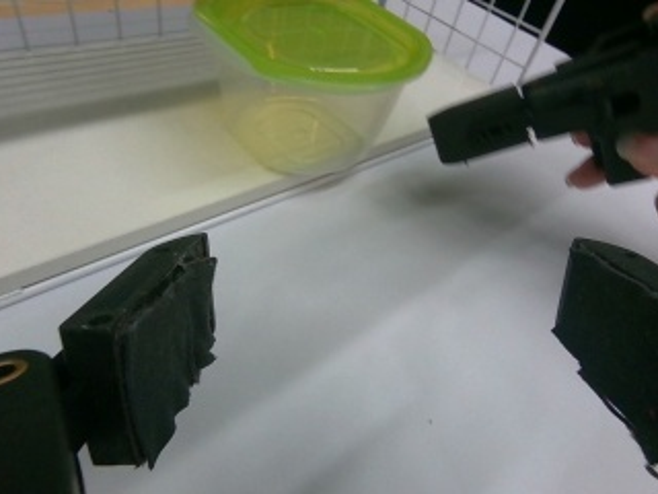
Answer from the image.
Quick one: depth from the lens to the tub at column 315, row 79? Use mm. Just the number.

176

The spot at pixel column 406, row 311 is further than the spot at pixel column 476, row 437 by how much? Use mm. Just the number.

34

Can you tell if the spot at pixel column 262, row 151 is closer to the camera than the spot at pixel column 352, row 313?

no

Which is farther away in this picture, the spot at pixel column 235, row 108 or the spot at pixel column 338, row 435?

spot at pixel column 235, row 108

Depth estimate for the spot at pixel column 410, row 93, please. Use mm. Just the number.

315

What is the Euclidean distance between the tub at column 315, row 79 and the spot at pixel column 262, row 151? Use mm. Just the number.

59

